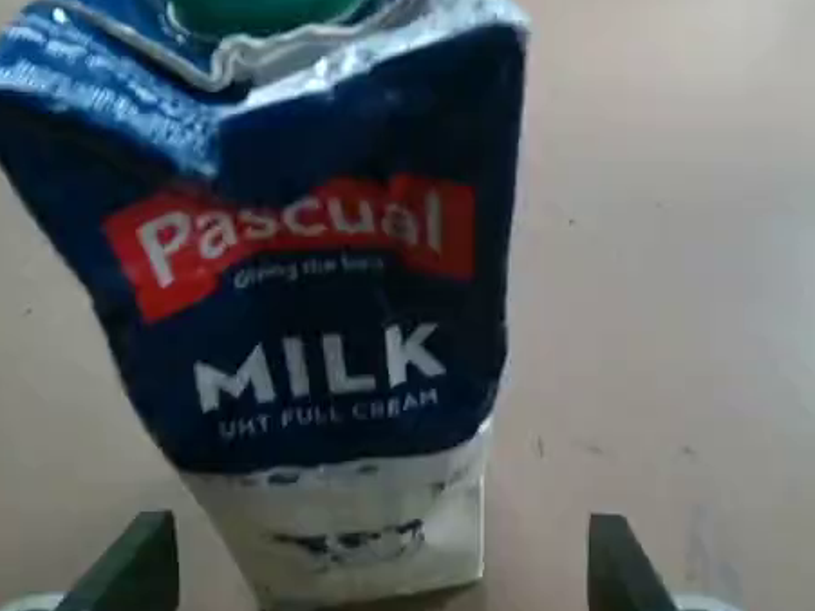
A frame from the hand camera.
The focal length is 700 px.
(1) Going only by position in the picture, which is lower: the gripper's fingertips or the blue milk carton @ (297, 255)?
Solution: the gripper's fingertips
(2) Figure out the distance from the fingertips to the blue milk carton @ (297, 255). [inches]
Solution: 2.9
